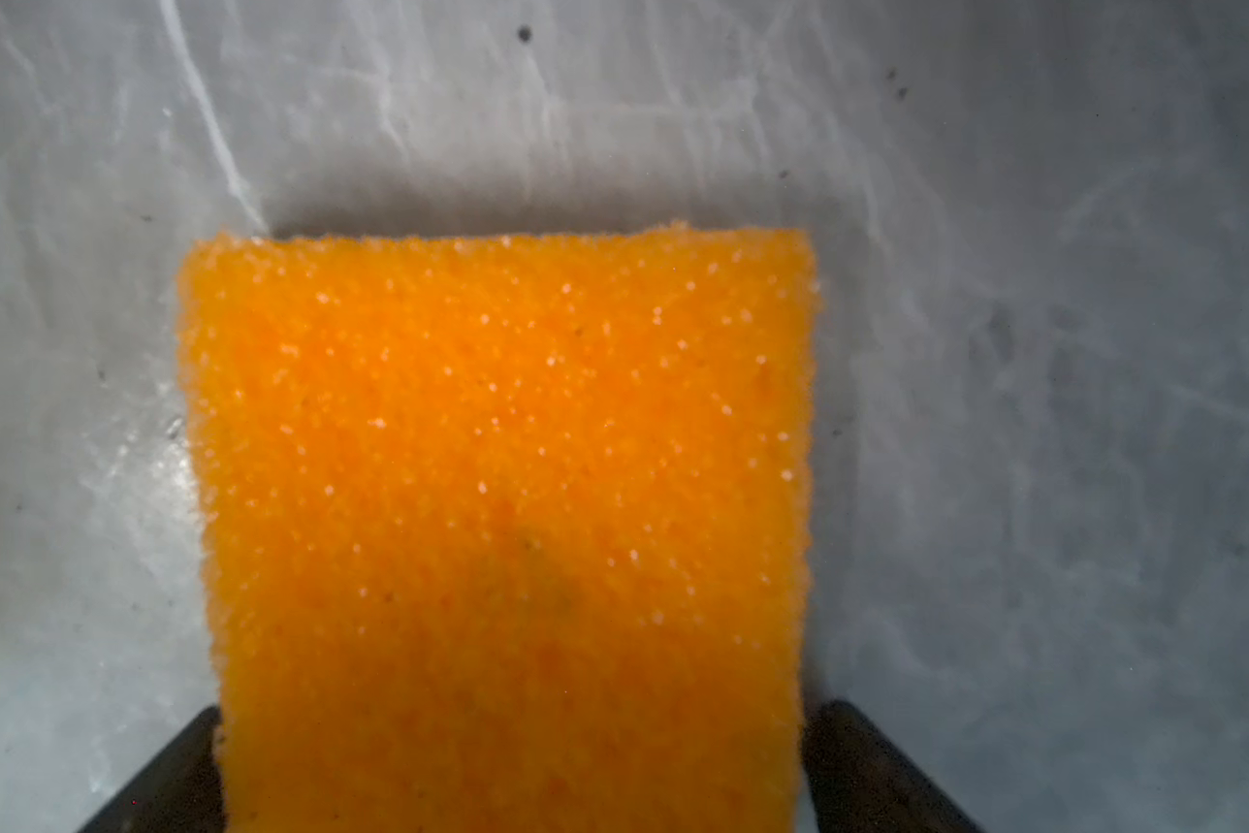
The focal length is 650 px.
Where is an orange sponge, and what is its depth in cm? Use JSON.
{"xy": [502, 429], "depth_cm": 7.1}
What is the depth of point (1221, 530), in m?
0.094
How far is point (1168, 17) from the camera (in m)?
0.084
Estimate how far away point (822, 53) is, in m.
0.085
